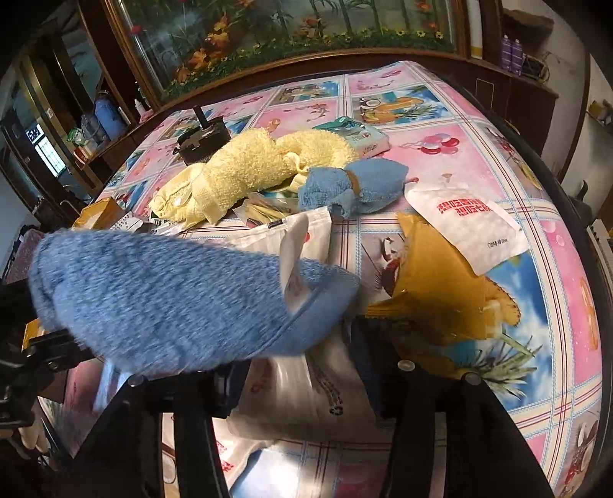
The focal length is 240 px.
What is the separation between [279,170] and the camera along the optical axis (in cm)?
19.0

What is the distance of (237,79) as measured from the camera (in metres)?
0.934

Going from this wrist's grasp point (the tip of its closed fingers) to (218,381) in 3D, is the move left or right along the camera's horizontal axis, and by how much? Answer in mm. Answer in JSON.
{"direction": "left", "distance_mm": 31}

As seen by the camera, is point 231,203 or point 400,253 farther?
point 231,203

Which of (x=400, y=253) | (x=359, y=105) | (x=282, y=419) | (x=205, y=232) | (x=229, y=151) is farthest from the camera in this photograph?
(x=359, y=105)

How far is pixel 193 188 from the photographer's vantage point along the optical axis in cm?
17.9

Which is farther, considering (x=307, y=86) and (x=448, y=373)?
(x=307, y=86)

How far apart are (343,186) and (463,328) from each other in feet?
0.370

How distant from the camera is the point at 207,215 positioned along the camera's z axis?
0.626 feet

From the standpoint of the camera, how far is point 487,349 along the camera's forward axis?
9.6cm

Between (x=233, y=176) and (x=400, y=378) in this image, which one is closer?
(x=400, y=378)

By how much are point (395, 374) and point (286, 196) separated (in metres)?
0.172

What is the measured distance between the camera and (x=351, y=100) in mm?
308

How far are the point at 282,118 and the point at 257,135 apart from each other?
7.06 inches

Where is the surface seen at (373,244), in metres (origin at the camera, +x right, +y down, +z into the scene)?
(0.047, -0.011, 0.156)

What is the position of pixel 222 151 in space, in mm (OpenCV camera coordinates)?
(-70, -93, 180)

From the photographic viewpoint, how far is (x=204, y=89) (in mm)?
976

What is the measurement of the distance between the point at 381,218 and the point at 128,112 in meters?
1.793

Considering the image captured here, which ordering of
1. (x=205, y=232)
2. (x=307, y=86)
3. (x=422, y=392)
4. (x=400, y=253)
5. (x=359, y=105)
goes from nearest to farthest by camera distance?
(x=422, y=392), (x=400, y=253), (x=205, y=232), (x=359, y=105), (x=307, y=86)

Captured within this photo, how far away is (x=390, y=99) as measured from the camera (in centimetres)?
27.5

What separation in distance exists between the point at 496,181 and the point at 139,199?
45.0cm

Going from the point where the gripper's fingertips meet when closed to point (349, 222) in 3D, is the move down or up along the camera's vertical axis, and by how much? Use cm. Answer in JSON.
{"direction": "up", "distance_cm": 6.4}

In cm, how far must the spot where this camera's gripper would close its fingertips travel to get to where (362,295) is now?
3.8

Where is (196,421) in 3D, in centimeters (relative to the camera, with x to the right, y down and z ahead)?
(-3.1, 4.7, 5.2)

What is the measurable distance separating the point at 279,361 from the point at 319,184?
0.107 meters

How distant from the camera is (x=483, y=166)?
0.154m

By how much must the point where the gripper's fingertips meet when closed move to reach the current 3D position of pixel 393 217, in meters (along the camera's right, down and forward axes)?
(0.065, -0.068, 0.035)
